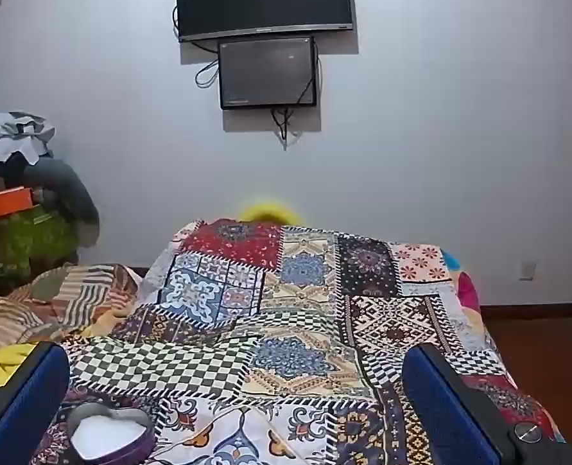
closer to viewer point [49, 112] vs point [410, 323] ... point [410, 323]
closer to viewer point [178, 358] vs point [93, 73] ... point [178, 358]
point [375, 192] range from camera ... 1.7 m
